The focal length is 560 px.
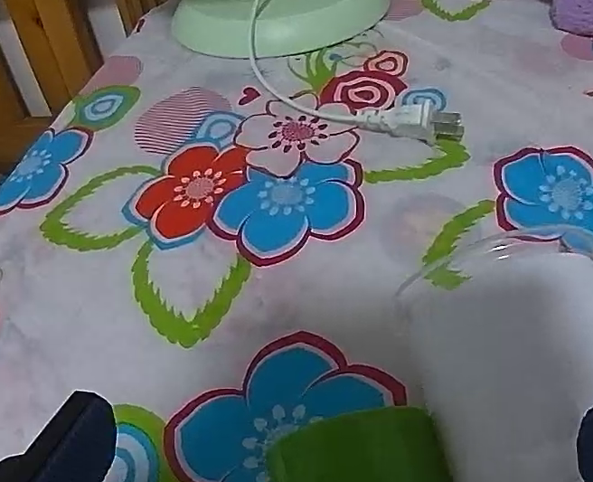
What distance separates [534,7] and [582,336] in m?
0.36

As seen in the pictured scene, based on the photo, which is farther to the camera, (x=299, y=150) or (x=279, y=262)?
(x=299, y=150)

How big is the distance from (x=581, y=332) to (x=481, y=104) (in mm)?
213

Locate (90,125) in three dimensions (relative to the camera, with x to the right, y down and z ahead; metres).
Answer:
(-0.137, -0.076, 0.347)

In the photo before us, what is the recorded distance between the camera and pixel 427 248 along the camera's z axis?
24.5 centimetres

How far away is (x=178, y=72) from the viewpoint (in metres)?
0.38

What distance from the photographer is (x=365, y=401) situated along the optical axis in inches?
7.86

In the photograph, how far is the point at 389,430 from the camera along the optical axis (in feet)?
0.47

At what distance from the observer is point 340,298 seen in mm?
232

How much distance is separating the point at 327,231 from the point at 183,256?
0.226ft

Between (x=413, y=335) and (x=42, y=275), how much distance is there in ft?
0.63

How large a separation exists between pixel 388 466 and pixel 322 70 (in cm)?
28.0

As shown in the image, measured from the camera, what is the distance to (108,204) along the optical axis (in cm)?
29.1

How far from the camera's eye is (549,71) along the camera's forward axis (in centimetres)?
33.1

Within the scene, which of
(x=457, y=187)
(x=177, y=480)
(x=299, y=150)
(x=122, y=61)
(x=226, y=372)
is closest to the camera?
(x=177, y=480)

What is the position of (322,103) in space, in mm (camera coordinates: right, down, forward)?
(15, -83, 329)

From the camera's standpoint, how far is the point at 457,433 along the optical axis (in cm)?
13.7

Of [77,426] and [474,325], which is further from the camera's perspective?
[474,325]

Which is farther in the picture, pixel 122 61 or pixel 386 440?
pixel 122 61

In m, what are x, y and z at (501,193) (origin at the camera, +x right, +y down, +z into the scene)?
(0.101, -0.024, 0.261)

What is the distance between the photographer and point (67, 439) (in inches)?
3.58

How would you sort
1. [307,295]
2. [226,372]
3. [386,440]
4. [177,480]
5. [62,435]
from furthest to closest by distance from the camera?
1. [307,295]
2. [226,372]
3. [177,480]
4. [386,440]
5. [62,435]
